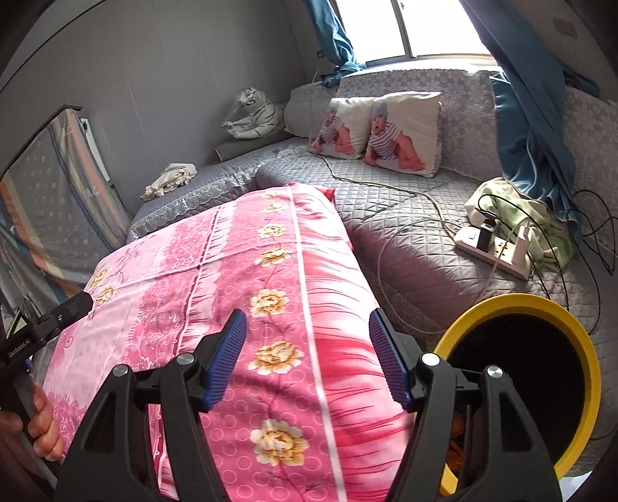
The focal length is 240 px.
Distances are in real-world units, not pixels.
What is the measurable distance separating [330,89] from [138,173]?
6.219ft

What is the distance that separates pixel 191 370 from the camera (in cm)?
7.0

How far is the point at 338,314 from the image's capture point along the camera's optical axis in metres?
0.267

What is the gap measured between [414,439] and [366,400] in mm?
162

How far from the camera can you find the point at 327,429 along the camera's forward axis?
15.5cm

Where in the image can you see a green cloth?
[514,216]

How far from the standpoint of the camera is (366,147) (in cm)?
111.4

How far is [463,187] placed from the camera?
0.701 meters

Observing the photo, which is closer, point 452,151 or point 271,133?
point 452,151

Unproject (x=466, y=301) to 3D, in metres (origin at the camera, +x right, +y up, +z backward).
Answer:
(0.298, -0.095, -0.370)

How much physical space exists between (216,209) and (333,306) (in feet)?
1.449

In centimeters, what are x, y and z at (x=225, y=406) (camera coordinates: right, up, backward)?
(-8.1, -15.1, -18.3)

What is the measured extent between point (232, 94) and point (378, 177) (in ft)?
6.247

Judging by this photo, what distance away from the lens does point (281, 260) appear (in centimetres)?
34.5

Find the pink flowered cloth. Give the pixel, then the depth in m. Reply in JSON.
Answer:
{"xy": [278, 293], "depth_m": 0.294}

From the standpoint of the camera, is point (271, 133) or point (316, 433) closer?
point (316, 433)

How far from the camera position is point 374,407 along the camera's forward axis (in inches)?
6.82

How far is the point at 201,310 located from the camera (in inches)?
12.24

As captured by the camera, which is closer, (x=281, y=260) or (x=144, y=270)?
(x=281, y=260)
